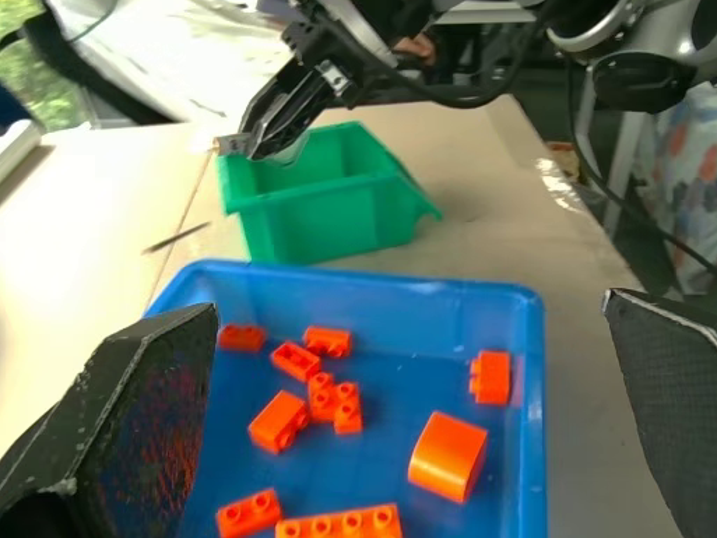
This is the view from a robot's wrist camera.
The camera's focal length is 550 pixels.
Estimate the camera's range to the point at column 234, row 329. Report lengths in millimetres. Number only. 366
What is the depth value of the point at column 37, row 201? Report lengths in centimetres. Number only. 56.4
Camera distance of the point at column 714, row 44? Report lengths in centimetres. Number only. 32.1
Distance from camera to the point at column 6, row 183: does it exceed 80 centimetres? no
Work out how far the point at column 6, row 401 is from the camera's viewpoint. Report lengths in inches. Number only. 13.8
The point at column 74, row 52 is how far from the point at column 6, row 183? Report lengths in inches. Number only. 19.0
